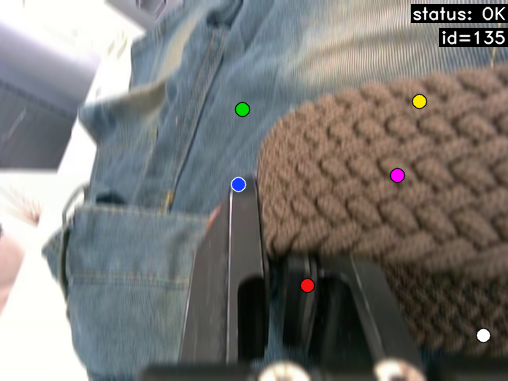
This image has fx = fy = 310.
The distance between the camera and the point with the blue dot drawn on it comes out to 3.2 inches.
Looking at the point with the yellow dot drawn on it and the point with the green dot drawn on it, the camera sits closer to the point with the yellow dot drawn on it.
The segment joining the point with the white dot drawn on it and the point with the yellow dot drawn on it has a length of 2.3 inches.
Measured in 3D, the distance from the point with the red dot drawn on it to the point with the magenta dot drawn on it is 1.1 inches.
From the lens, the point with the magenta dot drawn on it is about 2.2 inches away.
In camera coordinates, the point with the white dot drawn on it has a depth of 2.8 inches.
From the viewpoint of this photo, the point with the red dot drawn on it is 2.4 inches away.
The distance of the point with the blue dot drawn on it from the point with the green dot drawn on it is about 5.0 inches.
